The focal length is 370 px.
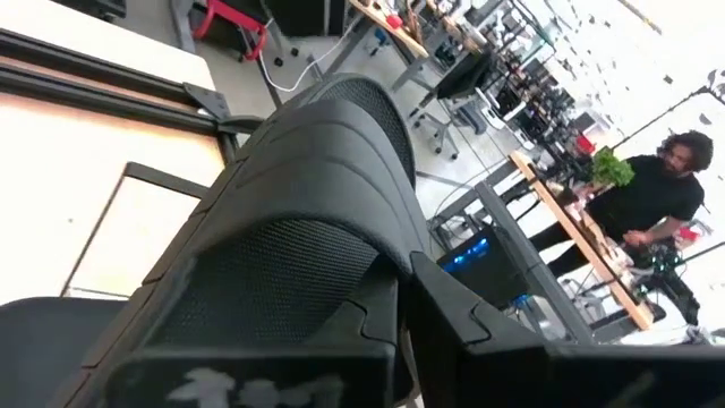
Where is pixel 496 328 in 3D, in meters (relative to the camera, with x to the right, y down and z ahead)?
(0.023, 0.021, 0.062)

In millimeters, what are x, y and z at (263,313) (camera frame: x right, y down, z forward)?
(-32, 34, 116)

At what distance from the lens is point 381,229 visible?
0.09 m

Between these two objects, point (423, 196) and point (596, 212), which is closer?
point (596, 212)

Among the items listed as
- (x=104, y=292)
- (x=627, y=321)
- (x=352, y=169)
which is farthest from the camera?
(x=627, y=321)

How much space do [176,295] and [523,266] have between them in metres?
2.33

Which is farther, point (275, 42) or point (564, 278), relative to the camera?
point (275, 42)

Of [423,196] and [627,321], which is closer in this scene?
[627,321]

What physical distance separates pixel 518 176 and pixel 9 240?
2.64 m

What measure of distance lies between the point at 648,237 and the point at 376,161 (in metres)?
2.66

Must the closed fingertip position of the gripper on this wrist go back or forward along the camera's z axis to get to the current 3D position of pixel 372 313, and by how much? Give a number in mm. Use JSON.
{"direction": "back", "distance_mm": 41}

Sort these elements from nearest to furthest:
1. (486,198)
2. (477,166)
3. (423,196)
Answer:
(486,198)
(423,196)
(477,166)

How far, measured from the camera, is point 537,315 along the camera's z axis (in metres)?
2.29

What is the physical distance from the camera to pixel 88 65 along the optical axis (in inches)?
16.47

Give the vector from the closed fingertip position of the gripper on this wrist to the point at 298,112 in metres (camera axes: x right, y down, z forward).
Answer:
(-0.035, -0.053, 0.025)

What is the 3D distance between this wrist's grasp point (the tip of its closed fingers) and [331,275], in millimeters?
31

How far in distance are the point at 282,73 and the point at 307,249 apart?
2761mm

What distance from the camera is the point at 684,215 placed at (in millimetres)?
2073

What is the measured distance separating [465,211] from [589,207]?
79.6 centimetres

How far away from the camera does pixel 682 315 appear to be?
2.11 meters

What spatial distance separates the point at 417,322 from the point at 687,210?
2.68m

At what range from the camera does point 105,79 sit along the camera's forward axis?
0.43m

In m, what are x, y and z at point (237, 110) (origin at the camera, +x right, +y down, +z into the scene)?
(-0.704, -0.529, 2.028)

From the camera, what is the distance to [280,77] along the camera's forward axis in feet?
8.44

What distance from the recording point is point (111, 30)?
498 millimetres

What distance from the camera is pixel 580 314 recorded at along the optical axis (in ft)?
7.08

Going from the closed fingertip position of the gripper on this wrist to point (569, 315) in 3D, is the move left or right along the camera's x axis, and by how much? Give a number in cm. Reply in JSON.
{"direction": "right", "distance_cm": 118.8}
